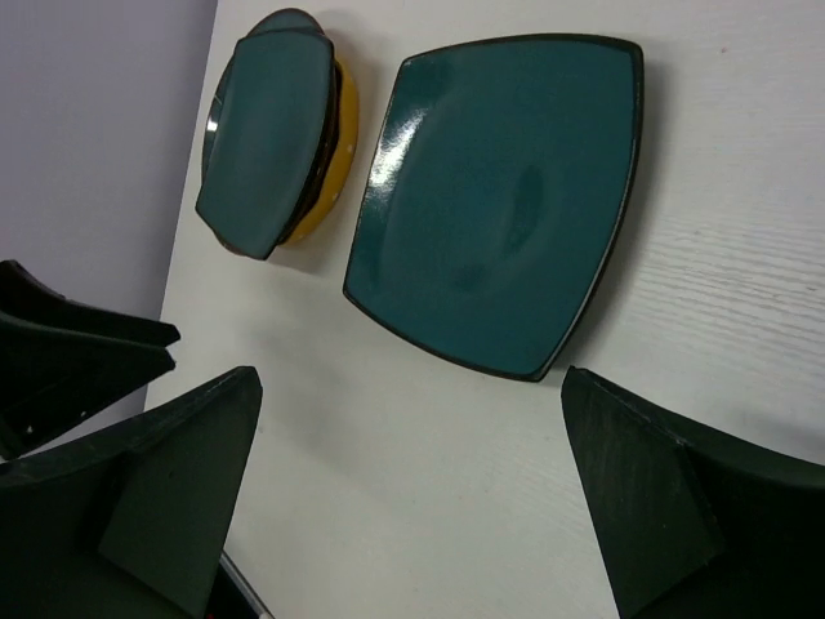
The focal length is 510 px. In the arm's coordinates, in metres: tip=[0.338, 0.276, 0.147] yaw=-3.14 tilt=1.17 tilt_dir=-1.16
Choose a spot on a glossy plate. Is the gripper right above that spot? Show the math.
Glossy plate: pixel (496, 194)
Where the gripper would land: (606, 379)
Error right in the image ≈ -0.047 m
Error up in the image ≈ 0.101 m
Image right, in the arm's axes = (cos(yaw), sin(yaw)) = (cos(-3.14), sin(-3.14)) = (-1.000, -0.002)
Image up, in the arm's axes = (-sin(yaw), cos(yaw)) = (0.002, -1.000)
Move = error right · image right + error up · image up = -0.047 · (-1.000, -0.002) + 0.101 · (0.002, -1.000) = (0.047, -0.101) m
Target = tip + move = (0.338, 0.276) + (0.047, -0.101) = (0.385, 0.175) m
Length of the move = √(0.047² + (-0.101)²) = 0.111 m
Lined up (within 0.02 m)? 0.111 ≥ 0.02, so no
